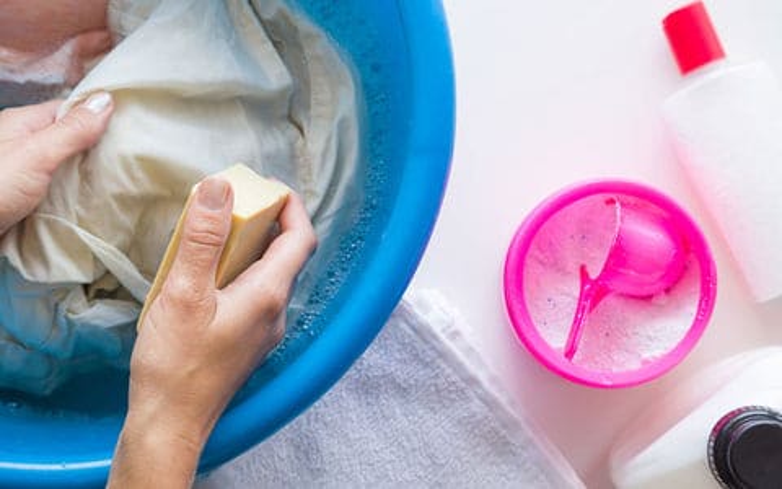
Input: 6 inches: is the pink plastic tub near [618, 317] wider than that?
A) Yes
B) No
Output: B
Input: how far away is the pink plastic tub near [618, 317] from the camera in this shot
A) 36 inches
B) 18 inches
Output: A
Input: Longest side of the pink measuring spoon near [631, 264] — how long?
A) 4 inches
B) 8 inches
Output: A
